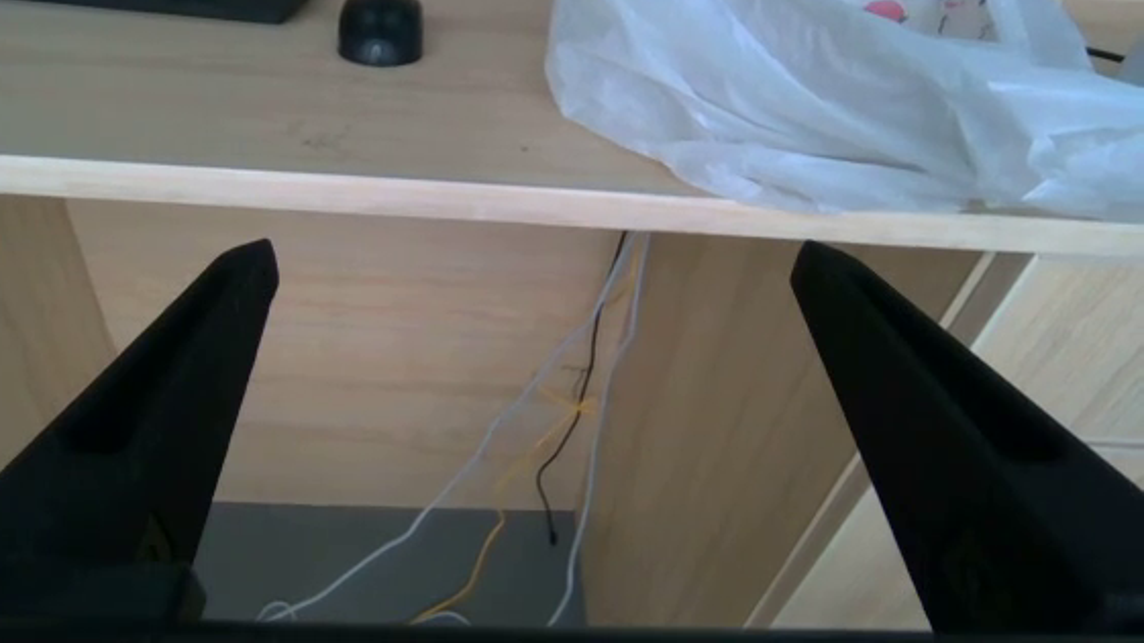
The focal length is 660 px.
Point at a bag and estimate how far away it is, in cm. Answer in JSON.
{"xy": [814, 52], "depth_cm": 25.6}
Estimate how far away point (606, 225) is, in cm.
28.8
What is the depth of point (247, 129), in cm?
31.0
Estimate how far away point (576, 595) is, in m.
1.064
